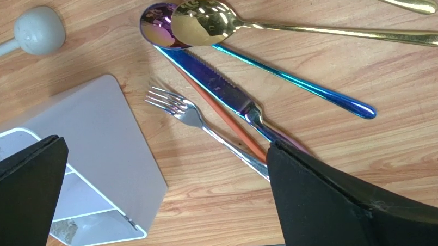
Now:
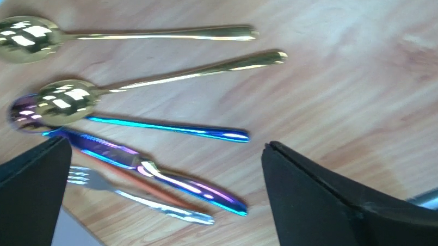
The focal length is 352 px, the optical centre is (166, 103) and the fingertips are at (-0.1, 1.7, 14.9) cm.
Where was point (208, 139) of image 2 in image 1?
[331, 105]
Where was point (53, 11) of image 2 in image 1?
out of view
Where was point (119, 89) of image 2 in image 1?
[263, 27]
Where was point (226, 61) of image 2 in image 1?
[390, 30]
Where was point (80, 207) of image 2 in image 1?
[159, 138]
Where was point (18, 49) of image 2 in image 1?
out of view
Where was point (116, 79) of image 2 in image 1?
[264, 16]
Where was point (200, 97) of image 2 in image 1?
[344, 60]
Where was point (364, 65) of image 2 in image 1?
out of view
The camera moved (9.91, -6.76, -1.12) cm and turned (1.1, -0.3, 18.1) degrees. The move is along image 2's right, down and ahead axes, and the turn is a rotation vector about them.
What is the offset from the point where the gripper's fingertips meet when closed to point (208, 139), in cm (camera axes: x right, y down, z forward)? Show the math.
Same point in image 1: (331, 105)
Lens distortion: small
Without the rotation = (331, 105) rotated by (-1.1, 0.3, -18.1) degrees = (327, 60)
Parallax in x = 327 − 208 = 119 px
Pixels from centre = 327 − 166 = 161 px
Depth = (focal length × move right − pixels from centre × move ahead) / parallax = (352 × 9.91 − 161 × (-1.12)) / 119 = (3488.32 − (-180.32)) / 119 = 3668.64 / 119 = 30.8 cm
Right of the camera = (x − centre x) × depth / focal length = (208 − 166) × 30.8 / 352 = 3.7 cm
Down from the camera = (y − centre y) × depth / focal length = (139 − 103) × 30.8 / 352 = 3.1 cm
From the fingertips = (right, down, depth) − fingertips = (3.7, 3.1, 30.8) − (-0.1, 1.7, 14.9) = (3.8, 1.4, 15.9) cm
Between the fingers? no
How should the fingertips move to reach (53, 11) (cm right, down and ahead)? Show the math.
Same point in image 1: out of view, so can't triangulate
Estimated depth ≈ 28.4 cm
Right of the camera = (x − centre x) × depth / focal length = (53 − 166) × 28.4 / 352 = -9.1 cm
Down from the camera = (y − centre y) × depth / focal length = (11 − 103) × 28.4 / 352 = -7.4 cm
From the fingertips = (right, down, depth) − fingertips = (-9.1, -7.4, 28.4) − (-0.1, 1.7, 14.9) = (-9.0, -9.1, 13.5) cm
Between the fingers? no
